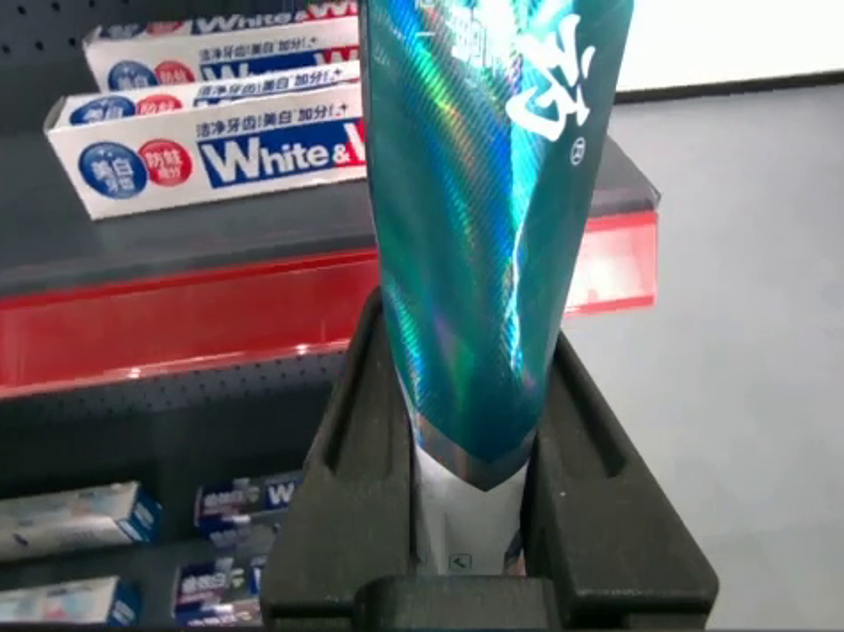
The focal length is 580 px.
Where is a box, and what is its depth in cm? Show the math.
Location: (98, 517)
Edge pixels: (25, 498), (33, 556)
Size in pixels = √((33 − 25)² + (556 − 498)²) = 59 px
Real size ≈ 6.3 cm
Depth = focal length × real size ÷ size in pixels = 580 × 6.3 ÷ 59 = 61.9 cm
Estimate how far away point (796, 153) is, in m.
1.71
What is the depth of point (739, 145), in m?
1.78
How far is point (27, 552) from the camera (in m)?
0.60
